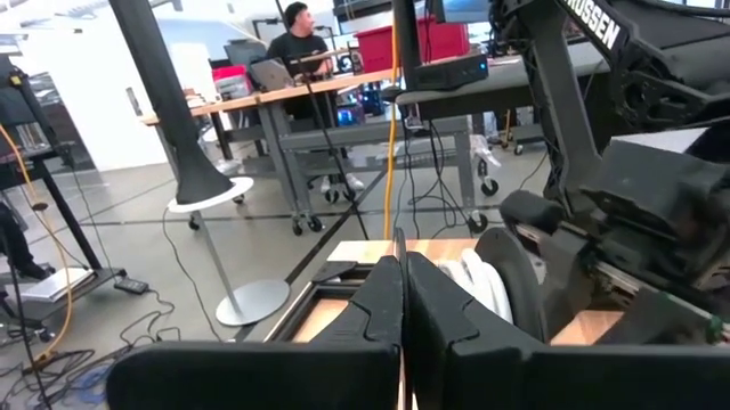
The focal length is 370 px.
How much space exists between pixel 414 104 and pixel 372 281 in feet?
2.57

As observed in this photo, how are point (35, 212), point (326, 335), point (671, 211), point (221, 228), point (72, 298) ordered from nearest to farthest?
point (326, 335) → point (671, 211) → point (35, 212) → point (72, 298) → point (221, 228)

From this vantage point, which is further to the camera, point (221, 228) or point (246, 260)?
point (221, 228)

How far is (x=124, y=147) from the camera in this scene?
5.18 meters

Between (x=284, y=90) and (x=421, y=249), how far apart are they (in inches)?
72.64

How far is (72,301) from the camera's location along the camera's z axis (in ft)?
6.92

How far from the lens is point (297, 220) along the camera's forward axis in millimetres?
2662

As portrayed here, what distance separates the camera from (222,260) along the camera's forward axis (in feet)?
8.16

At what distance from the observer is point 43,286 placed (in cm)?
221.2

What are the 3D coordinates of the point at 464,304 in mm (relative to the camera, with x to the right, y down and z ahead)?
(19, 19, 72)

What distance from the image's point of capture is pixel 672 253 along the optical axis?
19.8cm

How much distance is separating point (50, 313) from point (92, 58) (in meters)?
4.09

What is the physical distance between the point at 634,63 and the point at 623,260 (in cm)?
14.6

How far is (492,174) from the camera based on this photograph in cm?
292.6

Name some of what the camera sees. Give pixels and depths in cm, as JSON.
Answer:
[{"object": "dark robot arm link", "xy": [562, 93], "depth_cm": 38.4}]

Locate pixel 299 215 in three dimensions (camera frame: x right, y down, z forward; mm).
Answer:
(-497, 53, 2682)

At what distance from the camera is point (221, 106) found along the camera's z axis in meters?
2.45

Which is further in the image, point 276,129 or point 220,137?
point 220,137
